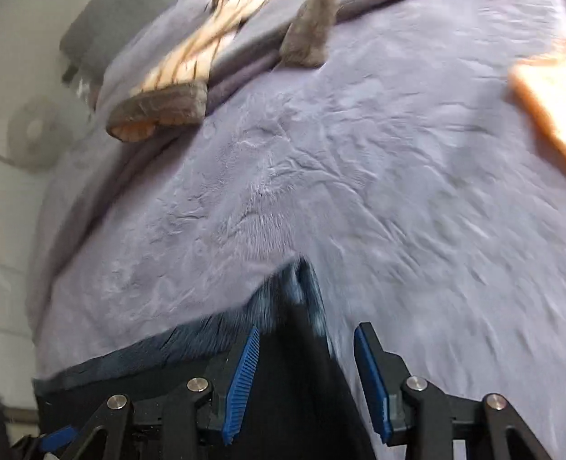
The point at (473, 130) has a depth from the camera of 15 centimetres.
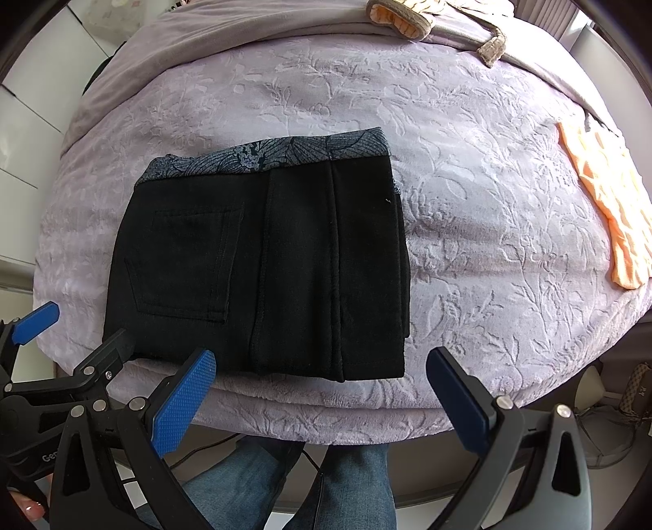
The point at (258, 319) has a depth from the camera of 17 centimetres.
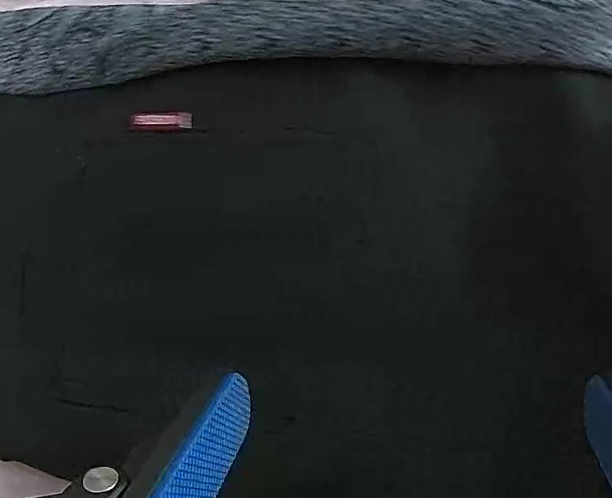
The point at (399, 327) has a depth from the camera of 14 centimetres.
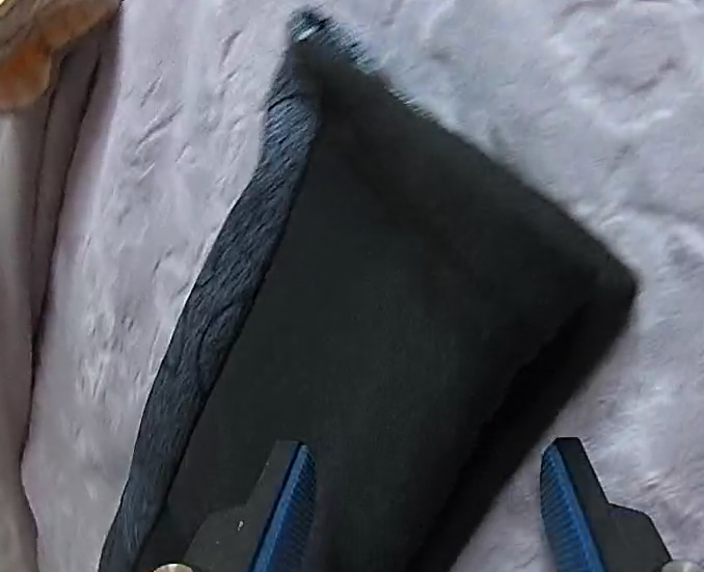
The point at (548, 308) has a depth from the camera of 13 centimetres.
